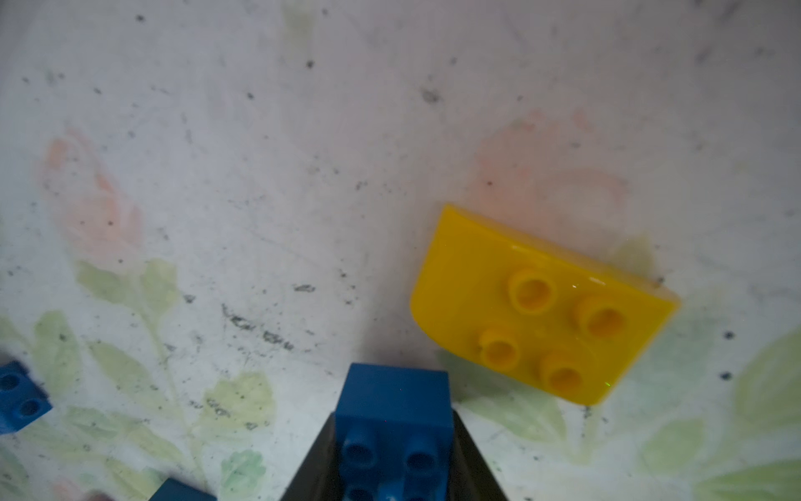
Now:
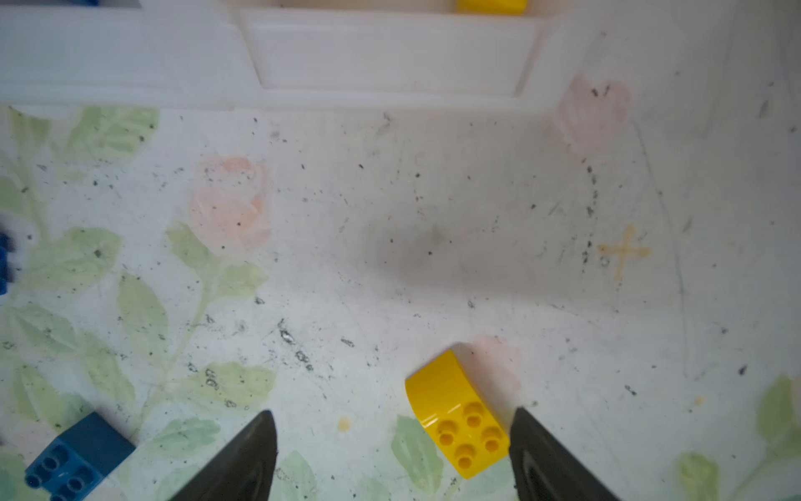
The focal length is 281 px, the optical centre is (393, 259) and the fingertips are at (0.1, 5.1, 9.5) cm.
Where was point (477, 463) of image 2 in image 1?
[593, 370]
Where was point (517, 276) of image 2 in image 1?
out of view
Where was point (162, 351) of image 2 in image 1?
[165, 401]
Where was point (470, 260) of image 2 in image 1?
[374, 23]
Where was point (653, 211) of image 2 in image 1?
out of view
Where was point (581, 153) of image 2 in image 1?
out of view
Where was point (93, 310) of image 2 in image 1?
[99, 390]
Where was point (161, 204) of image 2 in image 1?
[53, 255]
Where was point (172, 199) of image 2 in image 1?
[54, 242]
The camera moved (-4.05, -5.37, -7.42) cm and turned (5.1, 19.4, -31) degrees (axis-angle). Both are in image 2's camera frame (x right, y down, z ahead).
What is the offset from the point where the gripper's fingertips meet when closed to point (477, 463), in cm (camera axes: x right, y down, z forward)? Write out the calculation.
In image 1: (593, 370)
Lens distortion: small
Without the rotation = (593, 370) rotated by (-5.1, -19.4, 31) degrees = (403, 441)
Shift in x = 403 − 477 = -74 px
Pixels from centre = 403 − 393 = 10 px
Depth = (focal length × move right − pixels from centre × move ahead) / shift = (281 × (-4.05) − 10 × (-7.42)) / (-74) = (-1138.05 − (-74.2)) / (-74) = -1063.85 / (-74) = 14.4 cm
Right of the camera ≈ 4.4 cm
Down from the camera ≈ 9.7 cm
Offset = (right, down, depth) − fingertips = (4.4, 9.7, 14.4) − (0.1, 5.1, 9.5) = (4.3, 4.6, 4.9) cm
Is that point where the fingertips would close? no
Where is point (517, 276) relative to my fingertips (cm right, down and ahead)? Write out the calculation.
In image 1: out of view, so can't triangulate
Estimated depth ≈ 15.3 cm
Right of the camera = (x − centre x) × depth / focal length = (517 − 393) × 15.3 / 281 = 6.8 cm
Down from the camera = (y − centre y) × depth / focal length = (276 − 259) × 15.3 / 281 = 0.9 cm
Offset = (right, down, depth) − fingertips = (6.8, 0.9, 15.3) − (0.1, 5.1, 9.5) = (6.7, -4.2, 5.8) cm
Is that point where the fingertips would close? no
